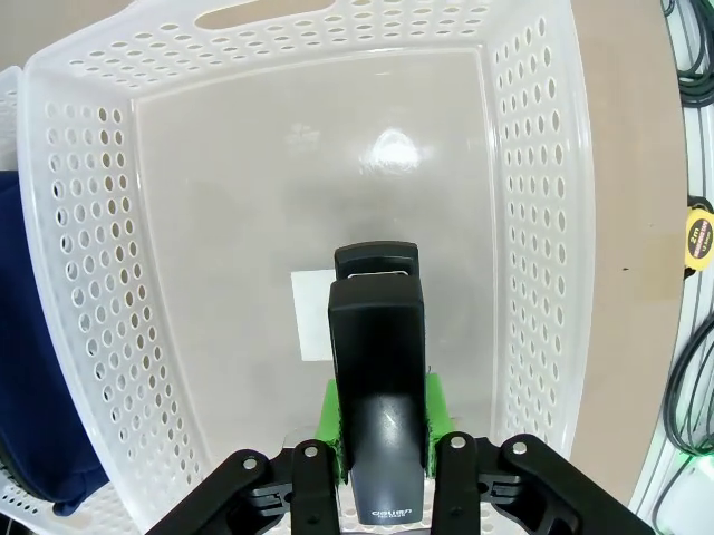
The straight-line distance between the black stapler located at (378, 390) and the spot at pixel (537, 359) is 88 millimetres.
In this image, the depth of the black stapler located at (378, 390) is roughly 123 millimetres.
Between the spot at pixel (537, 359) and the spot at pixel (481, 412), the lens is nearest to the spot at pixel (537, 359).
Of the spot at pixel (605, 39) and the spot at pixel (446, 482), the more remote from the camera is the spot at pixel (605, 39).
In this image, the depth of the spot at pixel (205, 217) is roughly 207 millimetres.
